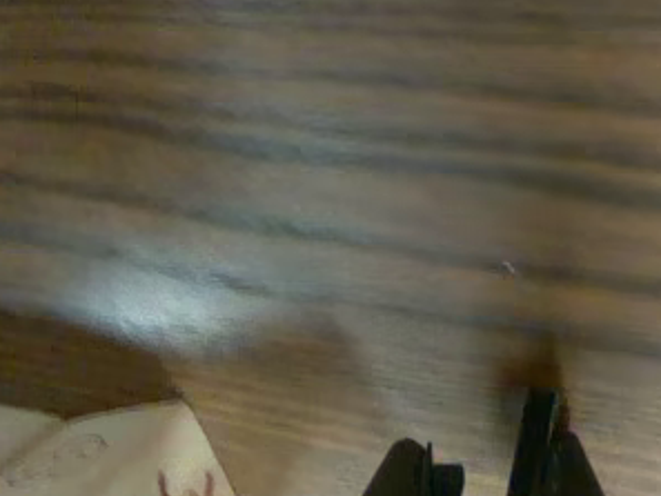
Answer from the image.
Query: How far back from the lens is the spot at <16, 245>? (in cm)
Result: The spot at <16, 245> lies at roughly 13.1 cm from the camera.
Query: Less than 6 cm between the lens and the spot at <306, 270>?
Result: nope
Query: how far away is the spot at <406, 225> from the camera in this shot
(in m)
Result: The distance from the camera to the spot at <406, 225> is 0.096 m.
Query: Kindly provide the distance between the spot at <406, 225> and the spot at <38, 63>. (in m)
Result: Between the spot at <406, 225> and the spot at <38, 63>, the distance is 0.062 m.
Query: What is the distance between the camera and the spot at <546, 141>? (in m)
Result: Along the camera's viewing axis, the spot at <546, 141> is 0.083 m out.
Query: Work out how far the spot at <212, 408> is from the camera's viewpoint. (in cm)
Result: The spot at <212, 408> sits 12.4 cm from the camera.
